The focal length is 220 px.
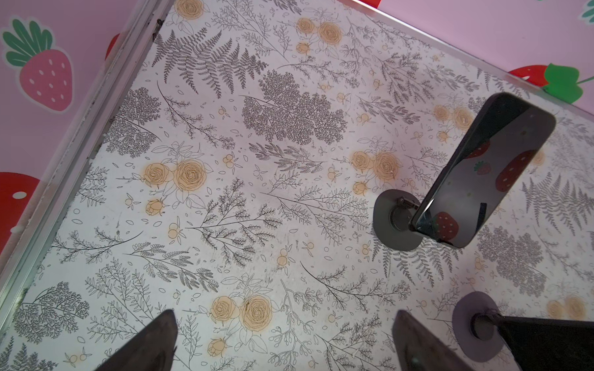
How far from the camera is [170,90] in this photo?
29.0 cm

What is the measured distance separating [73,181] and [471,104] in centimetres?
58.2

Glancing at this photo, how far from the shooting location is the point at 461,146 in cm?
22.5

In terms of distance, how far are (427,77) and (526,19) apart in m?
0.14

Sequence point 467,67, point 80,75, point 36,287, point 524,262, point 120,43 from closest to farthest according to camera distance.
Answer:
point 36,287
point 80,75
point 120,43
point 524,262
point 467,67

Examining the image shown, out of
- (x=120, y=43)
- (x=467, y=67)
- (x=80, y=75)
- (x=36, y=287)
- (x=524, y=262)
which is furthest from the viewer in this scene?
(x=467, y=67)

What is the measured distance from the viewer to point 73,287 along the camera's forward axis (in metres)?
0.23

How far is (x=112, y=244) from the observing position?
0.792 ft

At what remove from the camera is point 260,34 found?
334 millimetres

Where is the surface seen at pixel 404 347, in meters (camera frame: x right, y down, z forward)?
(0.040, 0.056, 0.081)

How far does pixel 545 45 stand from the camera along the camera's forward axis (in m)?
0.38

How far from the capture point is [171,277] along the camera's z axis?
247 mm

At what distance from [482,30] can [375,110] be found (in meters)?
0.21

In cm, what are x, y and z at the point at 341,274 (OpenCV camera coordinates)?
(5.7, 10.9, 28.7)

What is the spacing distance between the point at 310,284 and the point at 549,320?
24.3 cm

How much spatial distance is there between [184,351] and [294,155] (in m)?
0.25

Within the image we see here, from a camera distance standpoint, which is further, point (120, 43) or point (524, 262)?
point (524, 262)

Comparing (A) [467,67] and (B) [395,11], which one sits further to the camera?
(A) [467,67]

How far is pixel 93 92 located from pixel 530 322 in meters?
0.57

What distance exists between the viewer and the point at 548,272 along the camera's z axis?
1.143ft

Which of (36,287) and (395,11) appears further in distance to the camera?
(395,11)

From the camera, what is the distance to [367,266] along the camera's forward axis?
296mm

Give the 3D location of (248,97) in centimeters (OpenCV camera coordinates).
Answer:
(-6.9, -11.5, 31.0)
